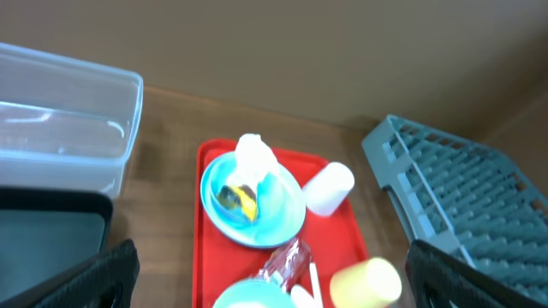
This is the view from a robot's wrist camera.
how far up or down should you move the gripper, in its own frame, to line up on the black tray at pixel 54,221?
14.9 cm down
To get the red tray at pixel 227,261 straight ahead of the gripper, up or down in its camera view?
down
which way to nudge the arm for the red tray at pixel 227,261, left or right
left
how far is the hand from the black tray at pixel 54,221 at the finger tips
36.4 cm
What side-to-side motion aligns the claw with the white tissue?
2.9 cm left
